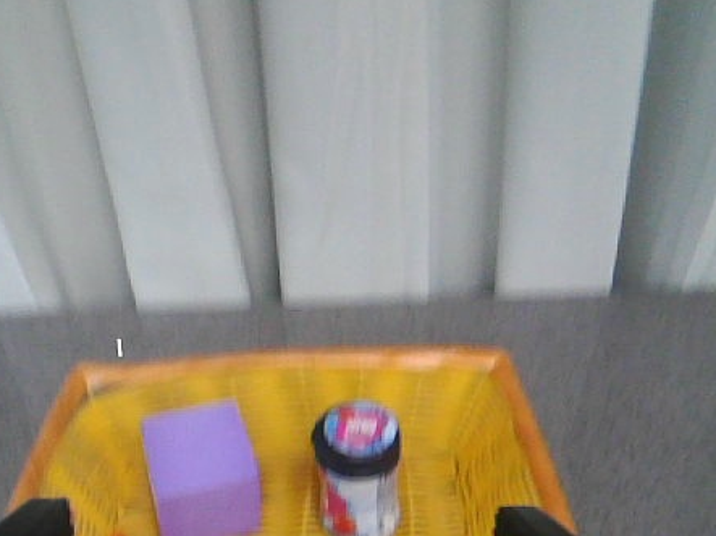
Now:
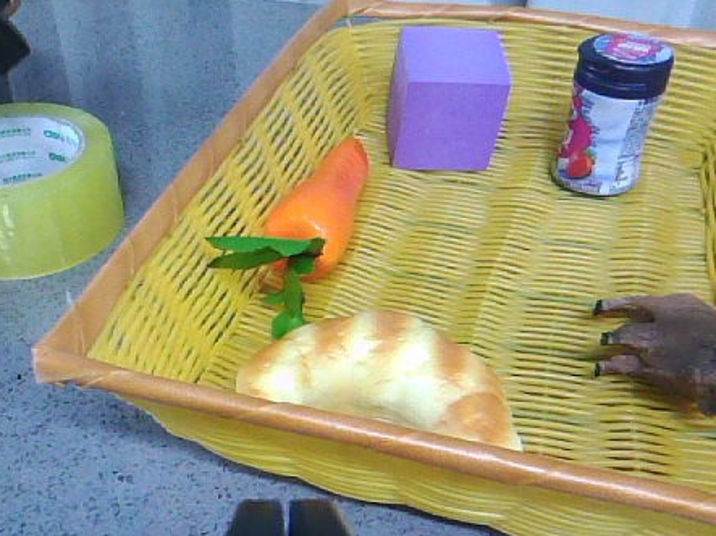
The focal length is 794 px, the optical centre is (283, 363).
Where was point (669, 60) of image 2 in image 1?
[396, 434]
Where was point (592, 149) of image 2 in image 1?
[350, 517]
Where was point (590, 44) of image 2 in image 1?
[322, 430]
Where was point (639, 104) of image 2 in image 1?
[379, 478]
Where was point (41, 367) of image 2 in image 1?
out of view
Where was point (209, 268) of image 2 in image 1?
out of view
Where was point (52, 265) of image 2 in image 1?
out of view
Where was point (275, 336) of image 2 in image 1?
out of view
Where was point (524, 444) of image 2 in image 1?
out of view
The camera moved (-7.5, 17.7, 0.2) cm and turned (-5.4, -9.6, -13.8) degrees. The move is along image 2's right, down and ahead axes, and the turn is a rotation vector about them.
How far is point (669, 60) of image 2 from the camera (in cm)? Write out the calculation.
Match in image 1: (396, 434)
Lens distortion: small
Corrected for the turn = (396, 434) rotated by (5.4, 9.6, 13.8) degrees = (522, 403)
Disparity in y = 403 - 60 = 343 px
Pixels from centre = 403 - 363 = 40 px
Depth = (focal length × move down - pixels from centre × move ahead) / disparity = (794 × 17.7 - 40 × 0.2) / 343 = (14053.8 - 8) / 343 = 14045.8 / 343 = 40.9 cm
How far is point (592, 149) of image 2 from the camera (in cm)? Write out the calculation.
Match in image 1: (350, 517)
Lens distortion: small
Corrected for the turn = (350, 517) rotated by (5.4, 9.6, 13.8) degrees = (453, 472)
Disparity in y = 472 - 149 = 323 px
Pixels from centre = 472 - 363 = 109 px
Depth = (focal length × move down - pixels from centre × move ahead) / disparity = (794 × 17.7 - 109 × 0.2) / 323 = (14053.8 - 21.8) / 323 = 14032 / 323 = 43.4 cm
